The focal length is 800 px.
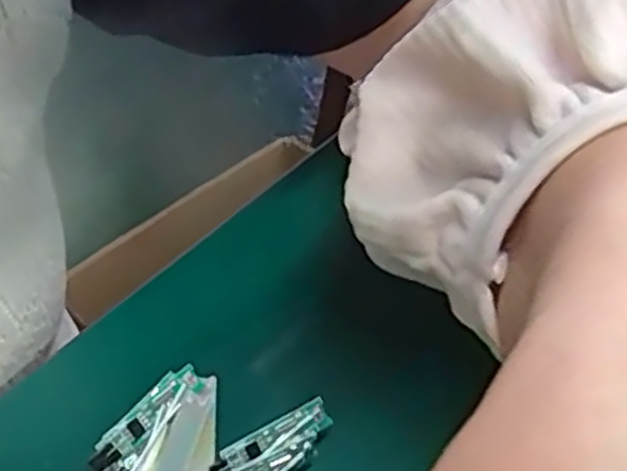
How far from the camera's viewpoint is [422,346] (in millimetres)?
246

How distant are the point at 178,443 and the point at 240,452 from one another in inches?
0.67

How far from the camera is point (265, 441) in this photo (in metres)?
0.216

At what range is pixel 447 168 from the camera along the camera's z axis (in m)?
0.197

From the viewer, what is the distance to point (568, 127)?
0.547ft

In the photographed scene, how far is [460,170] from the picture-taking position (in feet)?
0.631

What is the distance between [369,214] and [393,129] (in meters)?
0.026

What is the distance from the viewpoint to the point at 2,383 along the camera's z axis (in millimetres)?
249

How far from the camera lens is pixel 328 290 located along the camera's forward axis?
0.270 meters

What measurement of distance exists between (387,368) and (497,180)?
9.0 centimetres

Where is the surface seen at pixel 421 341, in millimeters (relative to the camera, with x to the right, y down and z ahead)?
(32, 32, 247)

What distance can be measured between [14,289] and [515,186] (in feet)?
0.507

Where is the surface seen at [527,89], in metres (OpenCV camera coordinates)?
(0.045, -0.030, 0.173)

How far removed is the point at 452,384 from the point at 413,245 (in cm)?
6.2

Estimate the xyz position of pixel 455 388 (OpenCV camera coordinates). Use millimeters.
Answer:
(41, 44, 232)

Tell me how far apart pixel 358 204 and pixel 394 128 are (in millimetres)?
23

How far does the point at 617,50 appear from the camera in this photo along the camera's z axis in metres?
0.171

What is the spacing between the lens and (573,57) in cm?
17.7

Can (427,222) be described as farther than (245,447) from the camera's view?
No
